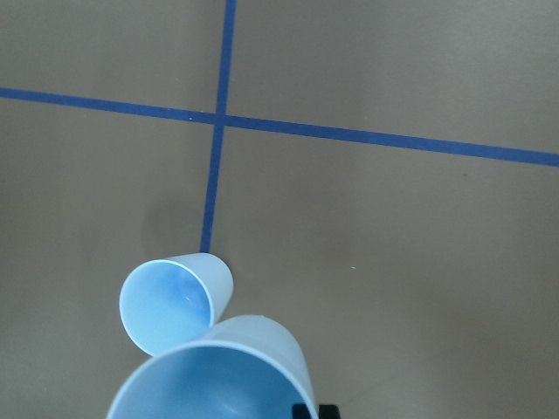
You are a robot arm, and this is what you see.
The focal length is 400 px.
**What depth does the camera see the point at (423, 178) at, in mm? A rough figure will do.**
340

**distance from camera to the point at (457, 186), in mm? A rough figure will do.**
335

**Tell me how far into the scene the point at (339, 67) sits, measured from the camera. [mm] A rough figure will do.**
347

